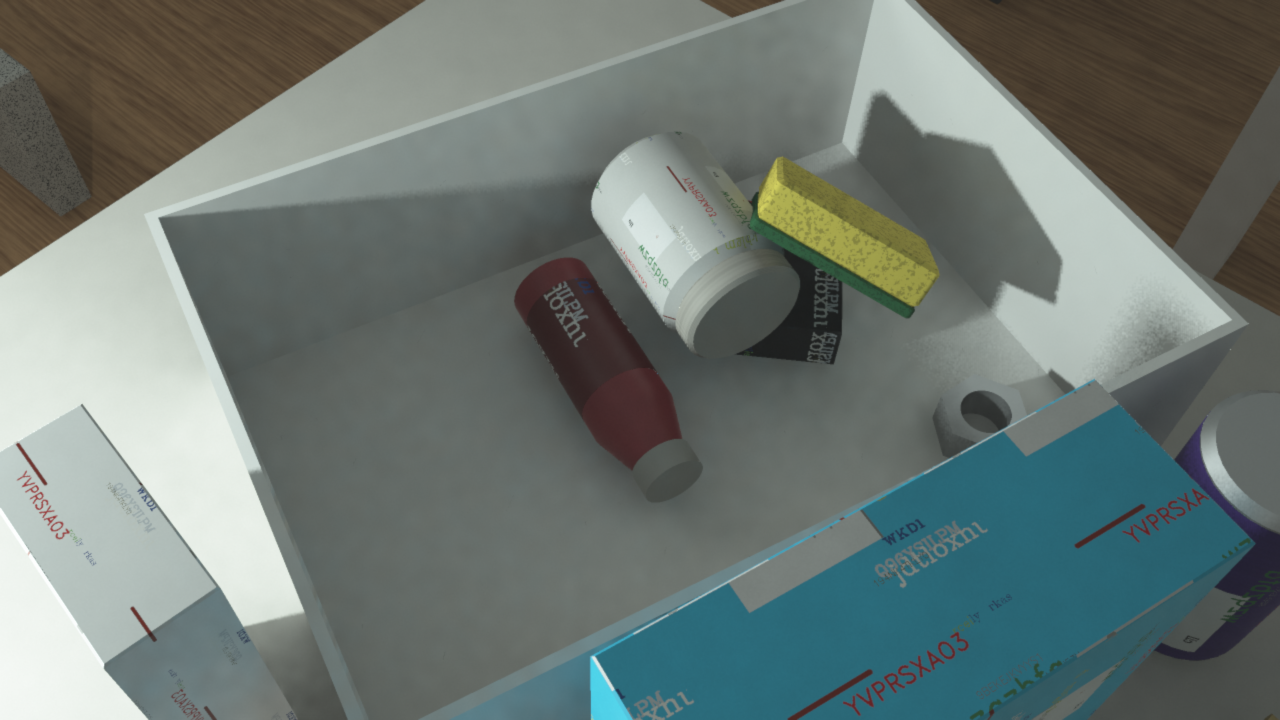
The distance of the bottle at (x=607, y=376) from the spot at (x=337, y=194) is about 14.8cm.
Of the nut at (x=974, y=401) and the spot at (x=156, y=569), the shallower in depth is the spot at (x=156, y=569).
From the viewpoint of this photo, the spot at (x=337, y=194) is 54.8cm away.
